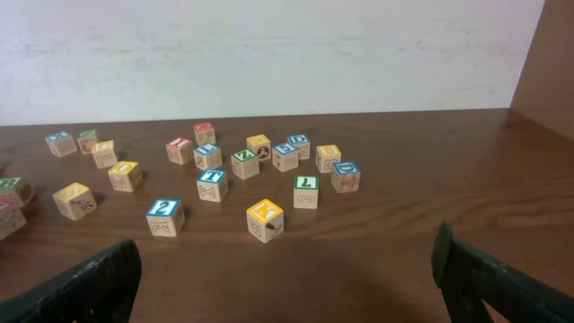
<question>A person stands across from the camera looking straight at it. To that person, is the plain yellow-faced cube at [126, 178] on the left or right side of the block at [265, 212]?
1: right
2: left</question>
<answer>1</answer>
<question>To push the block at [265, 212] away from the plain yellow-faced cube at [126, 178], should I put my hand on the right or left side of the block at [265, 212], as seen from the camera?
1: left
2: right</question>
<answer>1</answer>
